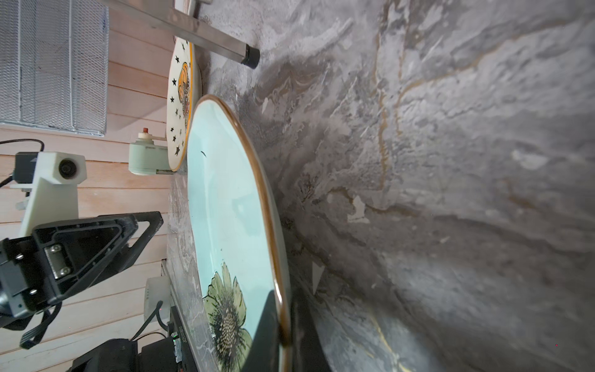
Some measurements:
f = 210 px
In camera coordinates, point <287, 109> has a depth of 0.155 m.
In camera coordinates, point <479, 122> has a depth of 0.070 m.
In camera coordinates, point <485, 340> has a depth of 0.068 m.
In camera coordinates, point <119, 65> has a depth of 0.539 m.
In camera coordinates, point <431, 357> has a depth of 0.080 m.
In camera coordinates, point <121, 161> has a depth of 0.568 m.
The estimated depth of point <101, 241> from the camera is 0.210 m.
